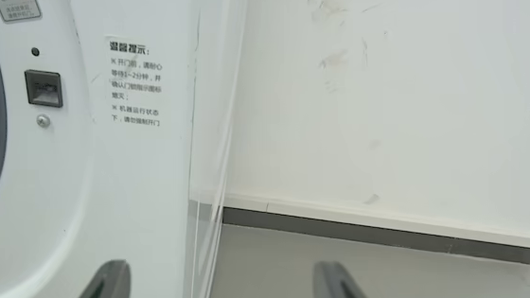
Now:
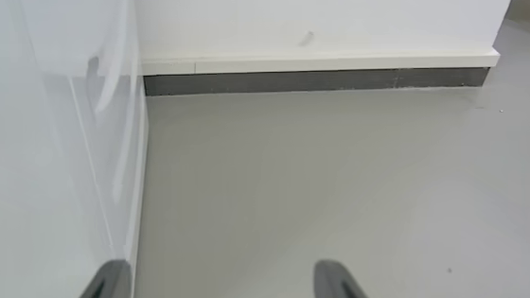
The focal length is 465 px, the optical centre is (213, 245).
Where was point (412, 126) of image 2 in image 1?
[464, 294]
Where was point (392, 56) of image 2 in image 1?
[451, 226]
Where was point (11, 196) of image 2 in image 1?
out of view
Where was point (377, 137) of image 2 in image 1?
out of view
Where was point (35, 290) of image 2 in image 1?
out of view
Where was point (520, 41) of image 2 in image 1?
out of view
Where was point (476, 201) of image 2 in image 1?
out of view
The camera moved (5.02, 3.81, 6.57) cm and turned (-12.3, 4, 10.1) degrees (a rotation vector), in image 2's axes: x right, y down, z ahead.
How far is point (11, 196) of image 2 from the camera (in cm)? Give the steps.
Same point in image 1: out of view, so can't triangulate
Depth by eye ~ 33.1 cm
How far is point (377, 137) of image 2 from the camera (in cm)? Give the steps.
Same point in image 1: out of view, so can't triangulate
Depth by eye ~ 82.6 cm
